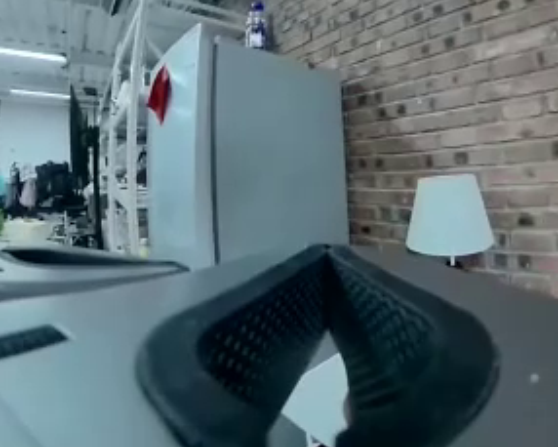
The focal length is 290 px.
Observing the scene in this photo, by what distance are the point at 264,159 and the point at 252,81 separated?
0.215m

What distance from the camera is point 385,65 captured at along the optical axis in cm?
83.2

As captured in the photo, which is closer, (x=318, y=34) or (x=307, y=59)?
(x=318, y=34)

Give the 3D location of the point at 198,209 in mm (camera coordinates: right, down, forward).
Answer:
(-185, -26, 697)

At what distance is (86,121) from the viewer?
2244 millimetres

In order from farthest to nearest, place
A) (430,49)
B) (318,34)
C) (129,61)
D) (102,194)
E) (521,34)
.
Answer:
(102,194) → (129,61) → (318,34) → (430,49) → (521,34)

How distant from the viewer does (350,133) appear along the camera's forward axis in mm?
1027

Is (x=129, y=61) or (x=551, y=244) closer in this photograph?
(x=551, y=244)

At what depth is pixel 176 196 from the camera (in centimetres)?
79.9

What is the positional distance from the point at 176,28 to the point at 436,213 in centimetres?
140.5

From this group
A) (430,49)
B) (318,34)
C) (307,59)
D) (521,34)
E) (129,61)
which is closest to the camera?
(521,34)

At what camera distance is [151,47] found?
104.0cm

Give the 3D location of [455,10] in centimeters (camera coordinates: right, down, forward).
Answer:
(50.5, -57.5, 58.7)

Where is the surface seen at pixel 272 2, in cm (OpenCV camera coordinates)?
(-7.8, -114.6, 127.4)

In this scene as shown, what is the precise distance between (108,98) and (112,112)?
0.925 m

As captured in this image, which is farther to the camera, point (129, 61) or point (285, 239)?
point (129, 61)

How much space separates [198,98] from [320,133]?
419 mm

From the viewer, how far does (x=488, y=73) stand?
580mm

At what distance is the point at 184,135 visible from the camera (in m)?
0.708

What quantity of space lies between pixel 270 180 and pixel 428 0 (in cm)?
74.0

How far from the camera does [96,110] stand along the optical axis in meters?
2.747

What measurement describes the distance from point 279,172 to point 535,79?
72.8cm

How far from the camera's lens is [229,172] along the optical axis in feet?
2.412
